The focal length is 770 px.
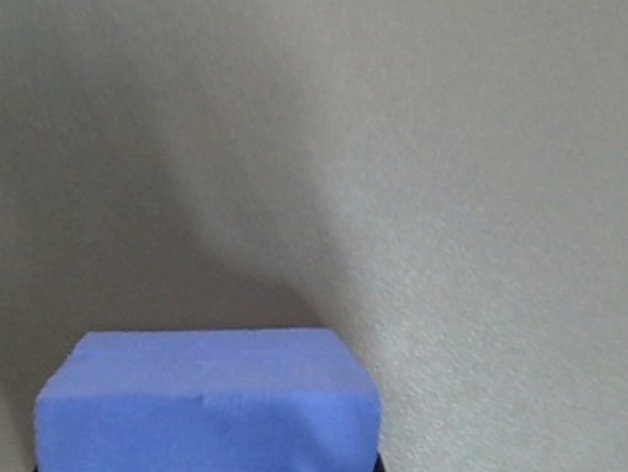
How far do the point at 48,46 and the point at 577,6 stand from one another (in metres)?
0.131

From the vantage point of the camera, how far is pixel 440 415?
196 millimetres

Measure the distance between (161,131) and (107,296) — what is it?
4.2cm

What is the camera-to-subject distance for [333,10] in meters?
0.187

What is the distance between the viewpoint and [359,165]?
7.48 inches

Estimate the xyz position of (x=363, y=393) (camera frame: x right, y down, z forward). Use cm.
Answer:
(0.8, 2.7, 13.6)

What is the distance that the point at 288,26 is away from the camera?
0.186 metres

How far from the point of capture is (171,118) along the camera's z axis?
0.605 ft

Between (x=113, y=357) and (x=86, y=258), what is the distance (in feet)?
0.118

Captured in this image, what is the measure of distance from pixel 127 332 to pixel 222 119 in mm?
56

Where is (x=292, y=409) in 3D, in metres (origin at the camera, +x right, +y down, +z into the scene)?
(-0.004, 0.030, 0.134)

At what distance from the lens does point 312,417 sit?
135 millimetres

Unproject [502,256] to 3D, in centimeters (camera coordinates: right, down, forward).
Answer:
(4.7, 0.5, 19.5)

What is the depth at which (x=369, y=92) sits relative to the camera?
0.189 m

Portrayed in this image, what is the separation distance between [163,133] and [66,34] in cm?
3.4

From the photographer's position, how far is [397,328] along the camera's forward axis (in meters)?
0.193

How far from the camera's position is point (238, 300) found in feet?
0.619
